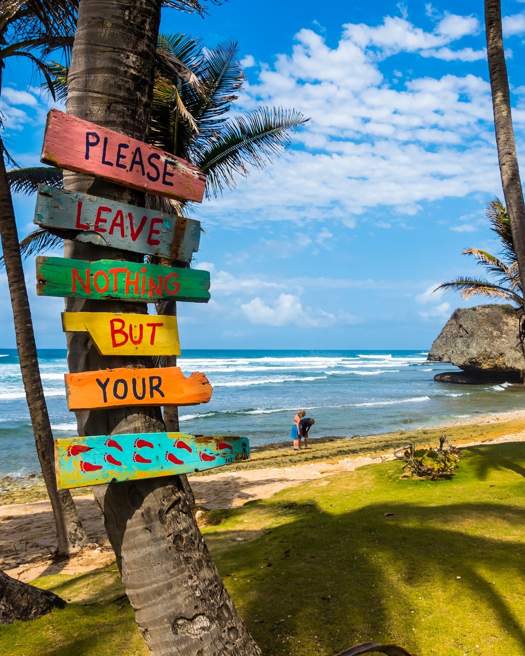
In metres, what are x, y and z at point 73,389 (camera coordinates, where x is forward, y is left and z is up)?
(2.37, 0.93, -0.30)

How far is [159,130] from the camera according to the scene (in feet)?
30.1

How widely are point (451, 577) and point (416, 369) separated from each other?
205 ft

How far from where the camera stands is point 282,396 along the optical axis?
33969mm

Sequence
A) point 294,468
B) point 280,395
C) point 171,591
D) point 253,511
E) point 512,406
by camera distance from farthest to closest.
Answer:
point 280,395
point 512,406
point 294,468
point 253,511
point 171,591

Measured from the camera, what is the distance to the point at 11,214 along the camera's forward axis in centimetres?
664

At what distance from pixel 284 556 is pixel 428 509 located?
7.00ft

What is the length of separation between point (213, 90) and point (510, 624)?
30.7 ft

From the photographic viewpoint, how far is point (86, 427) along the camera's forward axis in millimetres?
2574

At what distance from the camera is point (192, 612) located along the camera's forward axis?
246 centimetres

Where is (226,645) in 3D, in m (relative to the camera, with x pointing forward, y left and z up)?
(2.51, 0.19, -1.66)

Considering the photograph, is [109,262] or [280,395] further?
[280,395]

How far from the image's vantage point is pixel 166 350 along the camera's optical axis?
8.79ft

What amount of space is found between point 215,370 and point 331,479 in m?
50.0

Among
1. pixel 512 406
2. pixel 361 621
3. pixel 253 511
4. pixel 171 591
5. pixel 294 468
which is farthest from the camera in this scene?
pixel 512 406

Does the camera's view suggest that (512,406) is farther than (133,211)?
Yes

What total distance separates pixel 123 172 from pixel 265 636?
3.11 m

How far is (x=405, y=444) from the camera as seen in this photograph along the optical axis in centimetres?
1611

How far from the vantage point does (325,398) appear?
107ft

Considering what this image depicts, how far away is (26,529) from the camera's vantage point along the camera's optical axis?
9.54m

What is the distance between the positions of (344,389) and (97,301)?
122 ft

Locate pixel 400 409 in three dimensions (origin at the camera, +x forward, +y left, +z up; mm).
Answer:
(26719, -7704, -4540)

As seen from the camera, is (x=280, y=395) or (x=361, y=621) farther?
(x=280, y=395)
